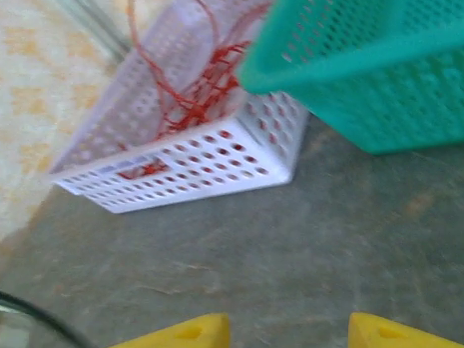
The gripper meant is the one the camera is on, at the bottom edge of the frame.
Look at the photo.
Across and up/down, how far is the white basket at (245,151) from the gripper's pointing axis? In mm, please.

left by 31 millimeters / down by 28 millimeters

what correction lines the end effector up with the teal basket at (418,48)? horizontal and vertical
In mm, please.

right by 53 millimeters / up by 53 millimeters

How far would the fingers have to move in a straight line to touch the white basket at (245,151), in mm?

199 millimeters

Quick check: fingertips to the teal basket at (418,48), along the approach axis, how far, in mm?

99 millimeters

